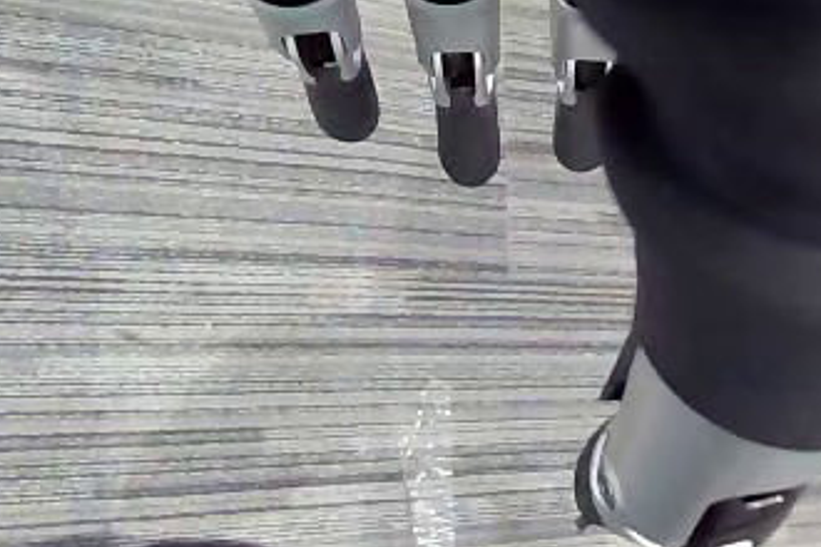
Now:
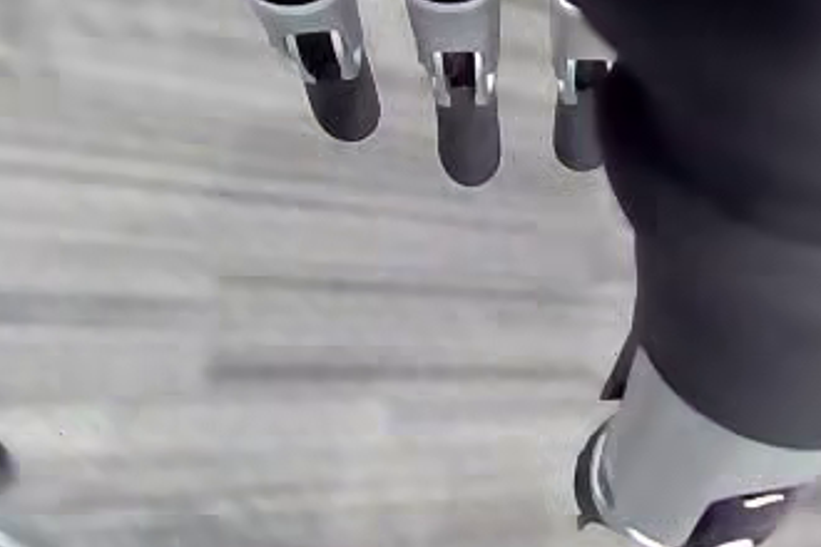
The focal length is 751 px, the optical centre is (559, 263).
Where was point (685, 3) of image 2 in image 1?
on the gripper
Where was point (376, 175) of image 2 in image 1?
hidden
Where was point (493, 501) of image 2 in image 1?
out of view
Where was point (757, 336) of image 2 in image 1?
on the gripper
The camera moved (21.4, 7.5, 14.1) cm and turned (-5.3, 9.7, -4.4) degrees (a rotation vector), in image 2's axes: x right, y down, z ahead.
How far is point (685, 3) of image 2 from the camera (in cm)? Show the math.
In image 1: it moves with the camera, so can't triangulate
Depth by eye ~ 6.4 cm
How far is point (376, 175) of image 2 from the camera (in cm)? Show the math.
In image 1: hidden, so can't triangulate
Depth by eye ~ 63.0 cm
